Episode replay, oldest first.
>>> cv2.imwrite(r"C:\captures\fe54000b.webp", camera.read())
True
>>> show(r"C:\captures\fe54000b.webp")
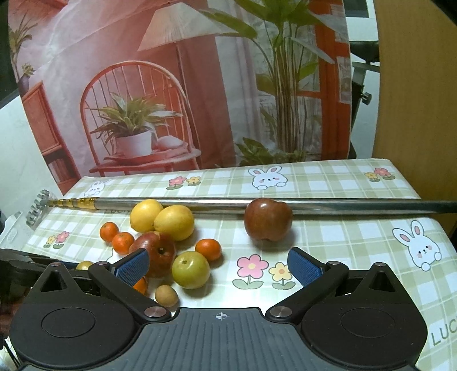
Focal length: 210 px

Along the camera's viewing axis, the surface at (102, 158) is 72.1 centimeters out.
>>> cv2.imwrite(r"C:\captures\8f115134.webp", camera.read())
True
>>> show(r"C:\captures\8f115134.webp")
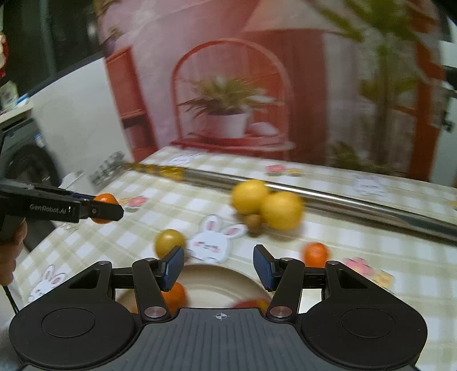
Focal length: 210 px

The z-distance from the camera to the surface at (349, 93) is 45.2 centimeters.
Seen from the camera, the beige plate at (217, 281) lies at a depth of 23.2 centimeters.
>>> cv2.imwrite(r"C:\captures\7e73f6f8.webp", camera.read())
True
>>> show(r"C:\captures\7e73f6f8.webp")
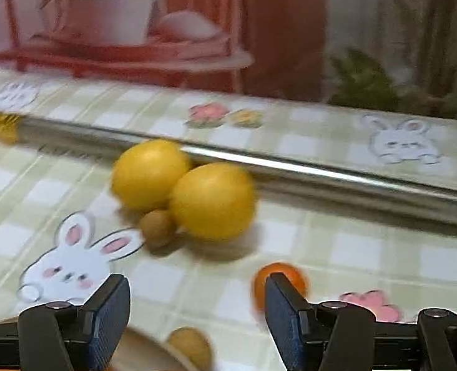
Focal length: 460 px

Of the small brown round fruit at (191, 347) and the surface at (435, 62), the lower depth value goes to the small brown round fruit at (191, 347).
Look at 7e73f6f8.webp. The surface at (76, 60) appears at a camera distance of 74.4 centimeters.
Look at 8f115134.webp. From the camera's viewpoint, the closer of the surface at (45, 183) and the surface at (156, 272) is the surface at (156, 272).
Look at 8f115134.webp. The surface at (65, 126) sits 111.8 centimeters from the camera.
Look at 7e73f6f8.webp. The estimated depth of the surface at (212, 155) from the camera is 37.9 centimeters.
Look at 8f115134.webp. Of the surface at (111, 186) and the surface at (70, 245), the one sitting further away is the surface at (111, 186).
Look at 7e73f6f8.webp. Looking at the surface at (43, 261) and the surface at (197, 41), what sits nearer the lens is the surface at (43, 261).
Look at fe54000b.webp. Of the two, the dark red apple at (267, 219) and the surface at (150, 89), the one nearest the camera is the dark red apple at (267, 219).
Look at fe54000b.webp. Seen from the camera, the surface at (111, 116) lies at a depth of 61.4 centimeters.
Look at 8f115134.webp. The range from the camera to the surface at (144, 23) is 53.1 centimeters.
